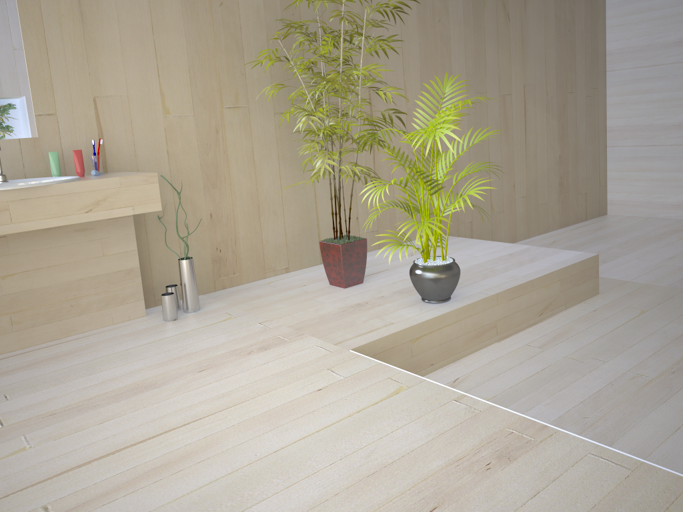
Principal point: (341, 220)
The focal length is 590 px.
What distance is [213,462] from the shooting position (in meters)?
1.69

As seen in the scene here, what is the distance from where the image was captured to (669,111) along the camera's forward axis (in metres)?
5.89

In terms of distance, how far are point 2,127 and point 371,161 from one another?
92.6 inches

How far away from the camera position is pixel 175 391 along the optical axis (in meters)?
2.18

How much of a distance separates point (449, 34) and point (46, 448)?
4025mm

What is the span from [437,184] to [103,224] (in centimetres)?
168

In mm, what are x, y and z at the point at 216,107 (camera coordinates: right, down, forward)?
(-735, -664, 3470)

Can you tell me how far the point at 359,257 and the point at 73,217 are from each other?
156 centimetres

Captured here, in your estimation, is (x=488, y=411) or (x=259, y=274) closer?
(x=488, y=411)

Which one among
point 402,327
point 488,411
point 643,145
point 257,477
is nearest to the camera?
point 257,477

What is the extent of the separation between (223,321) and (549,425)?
1.71 meters

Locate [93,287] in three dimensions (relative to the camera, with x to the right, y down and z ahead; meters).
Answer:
(-1.25, 0.34, 2.97)

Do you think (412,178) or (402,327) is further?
(412,178)

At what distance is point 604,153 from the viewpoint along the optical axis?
641 centimetres

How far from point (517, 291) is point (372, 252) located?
4.36ft

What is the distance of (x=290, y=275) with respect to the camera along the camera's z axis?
3797 mm

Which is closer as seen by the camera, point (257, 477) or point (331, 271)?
point (257, 477)

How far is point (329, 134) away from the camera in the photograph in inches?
131

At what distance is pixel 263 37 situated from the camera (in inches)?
143

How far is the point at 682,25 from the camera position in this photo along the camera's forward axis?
567 centimetres

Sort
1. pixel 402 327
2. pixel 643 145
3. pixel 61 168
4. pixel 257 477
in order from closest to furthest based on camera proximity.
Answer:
pixel 257 477 < pixel 402 327 < pixel 61 168 < pixel 643 145

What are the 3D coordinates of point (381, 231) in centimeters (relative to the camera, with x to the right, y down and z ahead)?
(30, 8, 439)

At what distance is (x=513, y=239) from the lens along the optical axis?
5.46m
